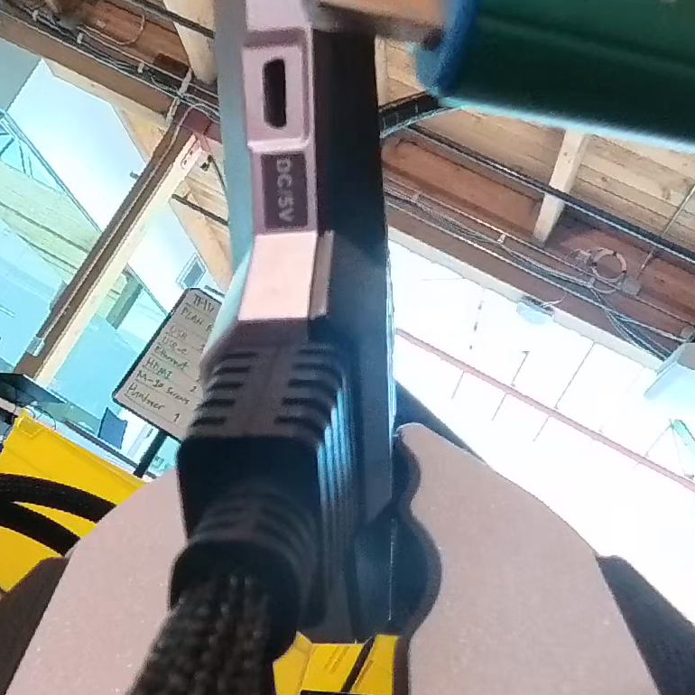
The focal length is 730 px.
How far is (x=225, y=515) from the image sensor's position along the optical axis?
7.7 cm

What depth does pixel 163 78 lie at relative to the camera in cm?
540.3

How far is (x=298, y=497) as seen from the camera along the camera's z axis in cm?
8.1

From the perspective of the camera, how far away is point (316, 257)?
102 mm

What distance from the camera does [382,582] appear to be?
0.346 feet
